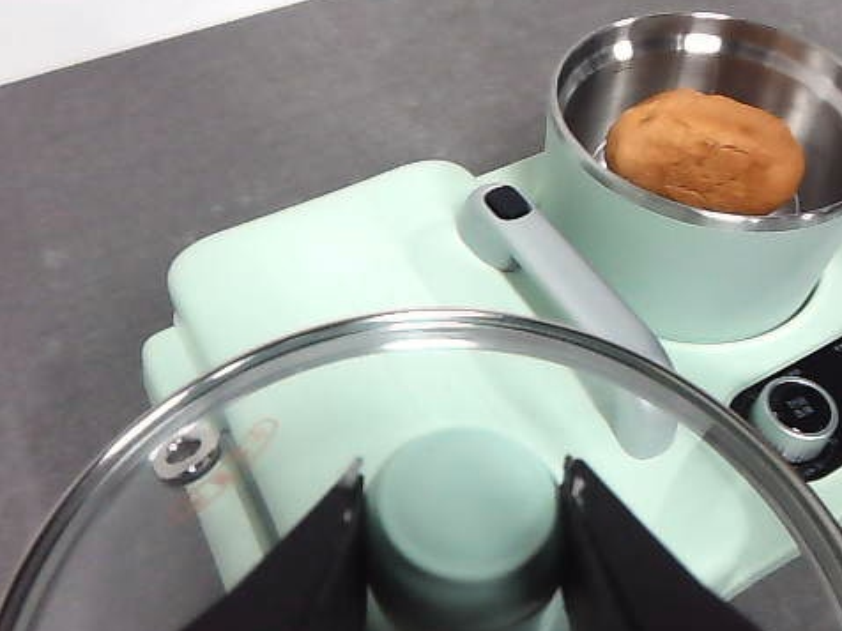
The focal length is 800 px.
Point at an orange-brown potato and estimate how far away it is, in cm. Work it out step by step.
Position in the image: (703, 154)
Edge pixels: (615, 120), (800, 181)
Apparent span = √((800 − 615)² + (181 − 120)²) = 195 px
True span ≈ 8.9 cm
Depth = focal length × true span ÷ apparent span = 800 × 8.9 ÷ 195 = 36.5 cm
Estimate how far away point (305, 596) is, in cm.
8.5
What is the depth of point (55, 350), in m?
0.452
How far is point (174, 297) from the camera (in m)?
0.373
